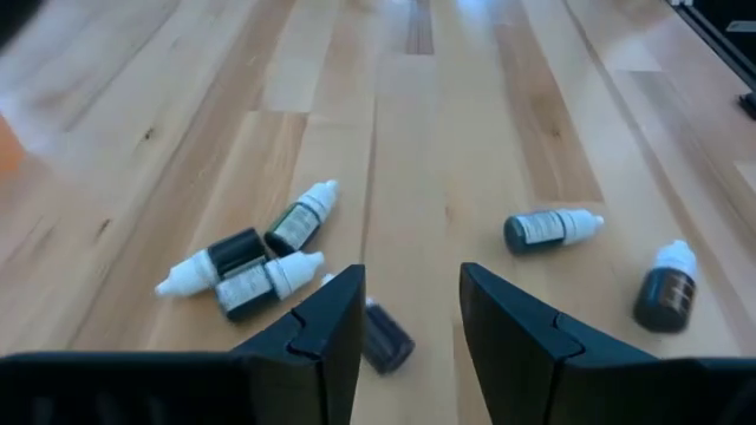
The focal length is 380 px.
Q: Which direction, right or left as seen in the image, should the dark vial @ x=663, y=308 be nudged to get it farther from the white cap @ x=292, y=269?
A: right
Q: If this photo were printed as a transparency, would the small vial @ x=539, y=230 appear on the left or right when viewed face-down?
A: left
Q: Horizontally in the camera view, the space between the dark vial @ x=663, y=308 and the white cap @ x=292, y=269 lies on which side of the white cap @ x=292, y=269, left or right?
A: right
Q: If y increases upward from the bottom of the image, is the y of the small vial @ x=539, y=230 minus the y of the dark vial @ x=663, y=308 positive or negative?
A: positive
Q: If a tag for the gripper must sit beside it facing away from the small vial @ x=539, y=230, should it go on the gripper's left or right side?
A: left
